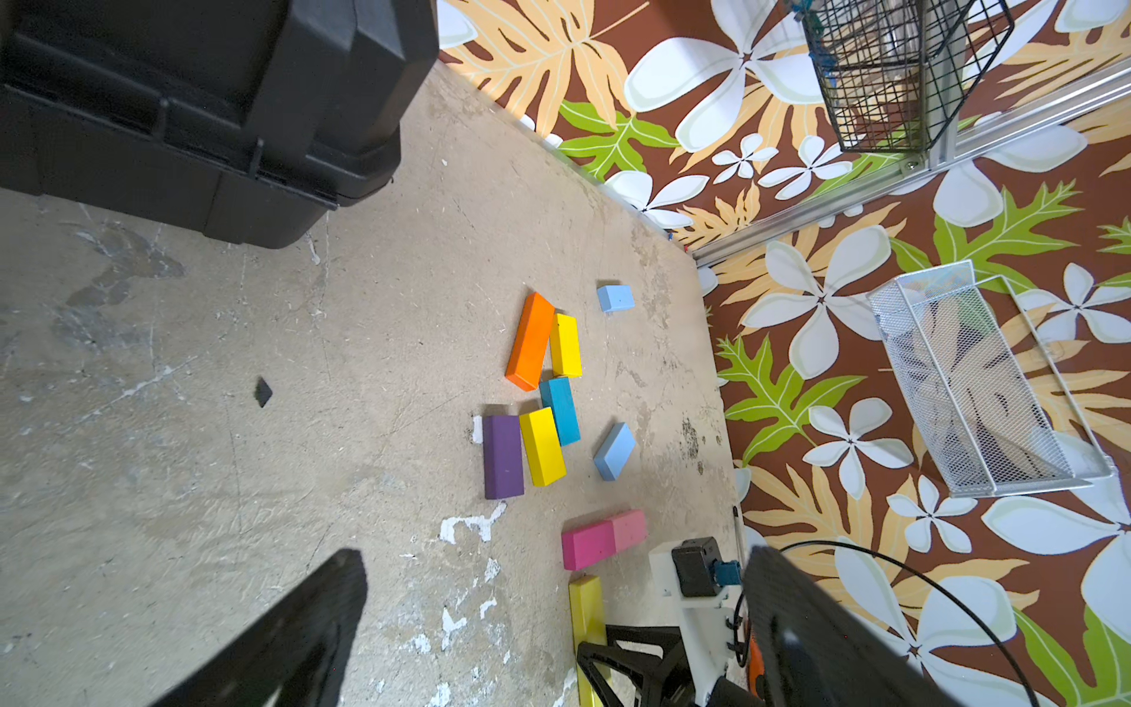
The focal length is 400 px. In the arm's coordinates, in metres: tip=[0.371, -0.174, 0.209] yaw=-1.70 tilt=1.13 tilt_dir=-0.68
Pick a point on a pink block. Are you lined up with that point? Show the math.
Pink block: pixel (630, 526)
Going straight down, the gripper lands at: (298, 552)
Gap right in the picture ≈ 0.302 m
Gap up in the picture ≈ 0.015 m
Picture right, in the arm's axes = (cos(yaw), sin(yaw)) = (cos(-1.70), sin(-1.70)) = (-0.129, -0.992)
Picture up, in the arm's axes = (-sin(yaw), cos(yaw)) = (0.992, -0.129)
Move = gap right × picture right + gap up × picture up = 0.302 × (-0.129, -0.992) + 0.015 × (0.992, -0.129) = (-0.024, -0.302) m
Goal = tip + move = (0.371, -0.174) + (-0.024, -0.302) = (0.347, -0.476) m
Length of the move = √((-0.024)² + (-0.302)²) = 0.303 m
Lined up (within 0.02 m)? 0.303 ≥ 0.02, so no
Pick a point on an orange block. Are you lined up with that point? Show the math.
Orange block: pixel (528, 354)
Going straight down, the gripper lands at: (298, 552)
Gap right in the picture ≈ 0.147 m
Gap up in the picture ≈ 0.148 m
Picture right, in the arm's axes = (cos(yaw), sin(yaw)) = (cos(-1.70), sin(-1.70)) = (-0.129, -0.992)
Picture up, in the arm's axes = (-sin(yaw), cos(yaw)) = (0.992, -0.129)
Move = gap right × picture right + gap up × picture up = 0.147 × (-0.129, -0.992) + 0.148 × (0.992, -0.129) = (0.128, -0.165) m
Goal = tip + move = (0.371, -0.174) + (0.128, -0.165) = (0.499, -0.339) m
Length of the move = √(0.128² + (-0.165)²) = 0.209 m
Lined up (within 0.02 m)? 0.209 ≥ 0.02, so no
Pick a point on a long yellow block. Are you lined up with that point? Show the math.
Long yellow block: pixel (587, 605)
Going straight down, the gripper lands at: (298, 552)
Gap right in the picture ≈ 0.231 m
Gap up in the picture ≈ -0.046 m
Picture right, in the arm's axes = (cos(yaw), sin(yaw)) = (cos(-1.70), sin(-1.70)) = (-0.129, -0.992)
Picture up, in the arm's axes = (-sin(yaw), cos(yaw)) = (0.992, -0.129)
Move = gap right × picture right + gap up × picture up = 0.231 × (-0.129, -0.992) + (-0.046) × (0.992, -0.129) = (-0.075, -0.223) m
Goal = tip + move = (0.371, -0.174) + (-0.075, -0.223) = (0.296, -0.397) m
Length of the move = √((-0.075)² + (-0.223)²) = 0.235 m
Lined up (within 0.02 m)? 0.235 ≥ 0.02, so no
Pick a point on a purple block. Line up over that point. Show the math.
Purple block: pixel (500, 425)
Going straight down, the gripper lands at: (298, 552)
Gap right in the picture ≈ 0.121 m
Gap up in the picture ≈ 0.083 m
Picture right, in the arm's axes = (cos(yaw), sin(yaw)) = (cos(-1.70), sin(-1.70)) = (-0.129, -0.992)
Picture up, in the arm's axes = (-sin(yaw), cos(yaw)) = (0.992, -0.129)
Move = gap right × picture right + gap up × picture up = 0.121 × (-0.129, -0.992) + 0.083 × (0.992, -0.129) = (0.067, -0.131) m
Goal = tip + move = (0.371, -0.174) + (0.067, -0.131) = (0.438, -0.305) m
Length of the move = √(0.067² + (-0.131)²) = 0.147 m
Lined up already (within 0.02 m)? 0.147 ≥ 0.02, so no
